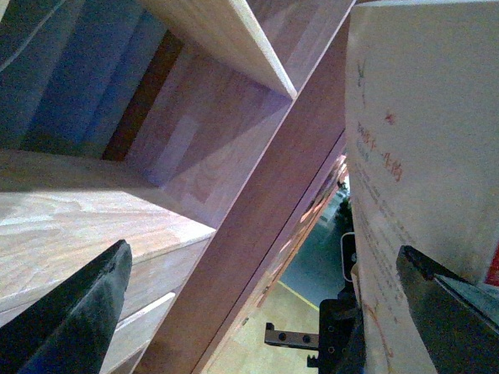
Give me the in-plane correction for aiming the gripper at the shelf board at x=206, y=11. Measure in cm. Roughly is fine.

4 cm left, 5 cm up.

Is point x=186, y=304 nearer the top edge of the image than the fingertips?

No.

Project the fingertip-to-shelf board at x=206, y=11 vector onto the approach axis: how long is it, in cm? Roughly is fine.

36 cm.

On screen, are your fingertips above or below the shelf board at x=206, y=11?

Below.

